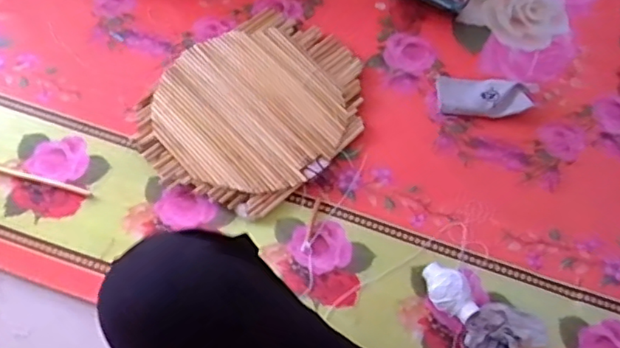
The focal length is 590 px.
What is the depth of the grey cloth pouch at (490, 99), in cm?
111.5
